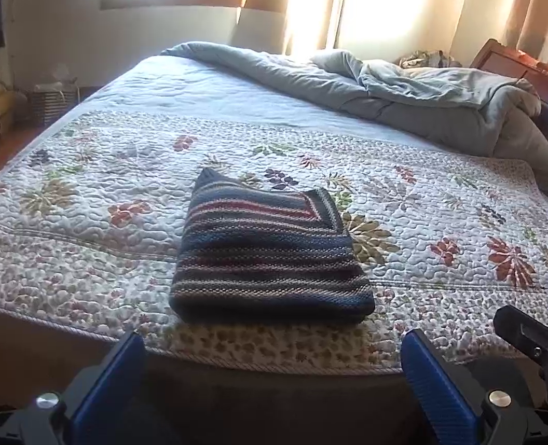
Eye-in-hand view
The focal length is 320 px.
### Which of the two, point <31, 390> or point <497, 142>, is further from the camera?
Point <497, 142>.

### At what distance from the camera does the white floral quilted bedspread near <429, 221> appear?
About 0.643 m.

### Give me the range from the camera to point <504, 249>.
About 0.599 m.

